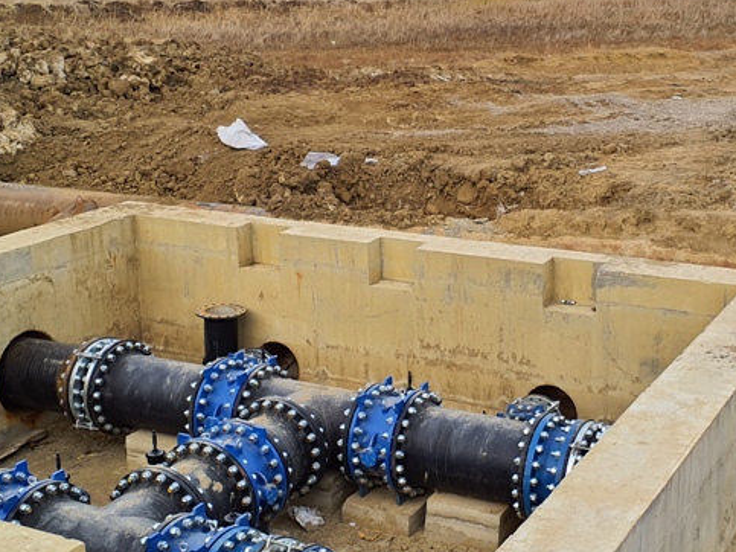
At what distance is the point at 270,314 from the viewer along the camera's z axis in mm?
10391

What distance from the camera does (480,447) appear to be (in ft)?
25.7

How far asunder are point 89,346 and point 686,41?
23101 millimetres

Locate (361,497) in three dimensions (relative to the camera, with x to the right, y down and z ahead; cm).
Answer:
(-4, 163, 869)

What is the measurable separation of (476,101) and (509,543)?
15203mm

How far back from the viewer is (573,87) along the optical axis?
21199 mm

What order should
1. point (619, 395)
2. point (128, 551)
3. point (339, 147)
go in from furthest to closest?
point (339, 147), point (619, 395), point (128, 551)

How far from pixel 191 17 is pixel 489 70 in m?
12.2

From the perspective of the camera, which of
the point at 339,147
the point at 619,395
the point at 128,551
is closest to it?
the point at 128,551

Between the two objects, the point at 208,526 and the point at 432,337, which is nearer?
the point at 208,526

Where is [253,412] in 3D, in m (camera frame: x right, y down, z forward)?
(-0.82, 0.99, 8.64)

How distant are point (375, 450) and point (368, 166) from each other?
5.91m

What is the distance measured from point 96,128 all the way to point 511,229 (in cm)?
681

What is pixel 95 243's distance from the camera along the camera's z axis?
34.7 ft

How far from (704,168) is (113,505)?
7.76 m

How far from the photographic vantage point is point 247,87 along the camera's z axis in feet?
61.5

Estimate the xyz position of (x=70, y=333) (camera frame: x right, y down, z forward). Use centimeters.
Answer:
(-257, 49, 1044)

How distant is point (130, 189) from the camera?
13.7 meters

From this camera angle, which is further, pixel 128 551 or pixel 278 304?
pixel 278 304

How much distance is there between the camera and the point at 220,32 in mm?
29061

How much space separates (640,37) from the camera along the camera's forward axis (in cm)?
2988

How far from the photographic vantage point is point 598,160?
13454mm

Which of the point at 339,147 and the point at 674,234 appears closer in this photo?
the point at 674,234
